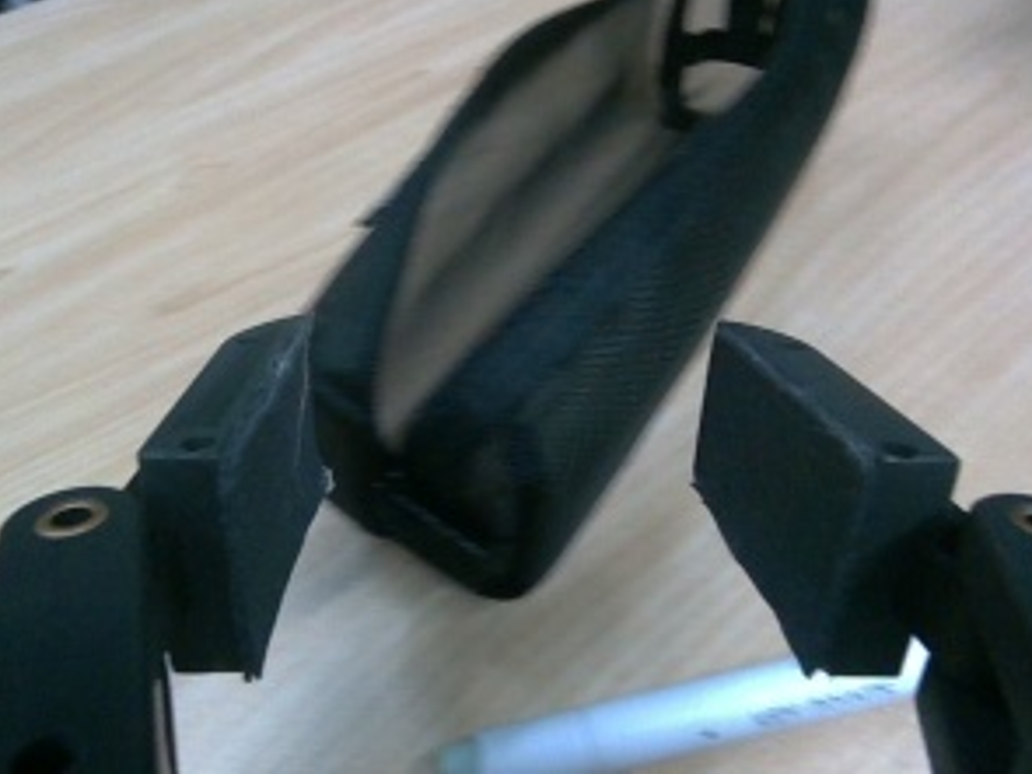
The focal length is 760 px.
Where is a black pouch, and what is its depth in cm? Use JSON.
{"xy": [519, 302], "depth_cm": 14.0}
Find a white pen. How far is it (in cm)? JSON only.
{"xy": [634, 730], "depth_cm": 14.7}
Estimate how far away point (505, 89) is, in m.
0.185
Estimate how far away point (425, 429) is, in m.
0.136
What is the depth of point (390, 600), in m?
0.178
